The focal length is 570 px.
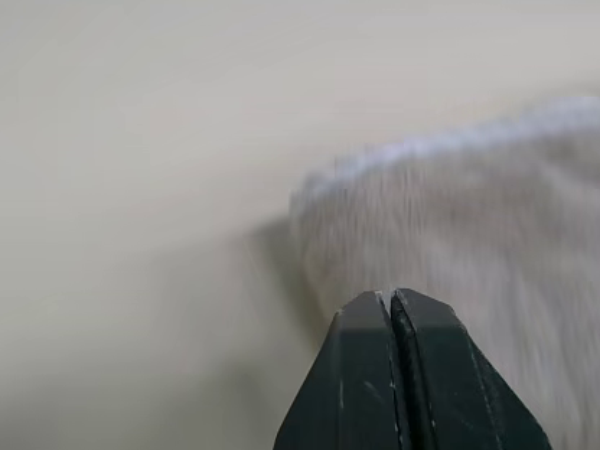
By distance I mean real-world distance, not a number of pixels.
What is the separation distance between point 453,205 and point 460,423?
118 mm

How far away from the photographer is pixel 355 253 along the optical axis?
159 mm

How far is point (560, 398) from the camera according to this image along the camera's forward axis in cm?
12.8

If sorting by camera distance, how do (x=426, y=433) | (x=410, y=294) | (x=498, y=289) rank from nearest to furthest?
(x=426, y=433) < (x=410, y=294) < (x=498, y=289)

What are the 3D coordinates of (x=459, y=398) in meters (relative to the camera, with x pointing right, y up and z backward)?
(0.019, -0.020, -0.065)

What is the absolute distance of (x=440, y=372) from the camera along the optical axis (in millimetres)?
68

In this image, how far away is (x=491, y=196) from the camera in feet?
0.579

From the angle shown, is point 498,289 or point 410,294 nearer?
point 410,294

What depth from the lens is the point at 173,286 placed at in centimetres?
16.7

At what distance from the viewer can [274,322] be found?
0.157 meters

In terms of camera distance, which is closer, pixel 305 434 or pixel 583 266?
pixel 305 434

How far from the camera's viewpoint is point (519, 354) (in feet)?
0.446

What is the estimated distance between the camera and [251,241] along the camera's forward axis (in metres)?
0.178

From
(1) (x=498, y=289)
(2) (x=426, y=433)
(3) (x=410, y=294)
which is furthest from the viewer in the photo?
(1) (x=498, y=289)

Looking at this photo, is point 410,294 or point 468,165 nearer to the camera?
point 410,294

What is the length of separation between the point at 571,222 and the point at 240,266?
10.3 cm

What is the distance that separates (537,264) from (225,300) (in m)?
0.090

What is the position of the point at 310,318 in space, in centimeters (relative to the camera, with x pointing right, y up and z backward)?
(0.3, -2.6, -15.6)

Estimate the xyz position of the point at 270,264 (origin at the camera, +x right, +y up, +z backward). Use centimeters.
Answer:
(-0.9, -1.2, -17.1)

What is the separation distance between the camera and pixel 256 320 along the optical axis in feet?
0.517

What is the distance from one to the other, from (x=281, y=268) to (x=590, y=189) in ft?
0.358

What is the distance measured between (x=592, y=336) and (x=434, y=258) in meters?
0.045

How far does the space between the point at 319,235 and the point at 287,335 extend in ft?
0.101
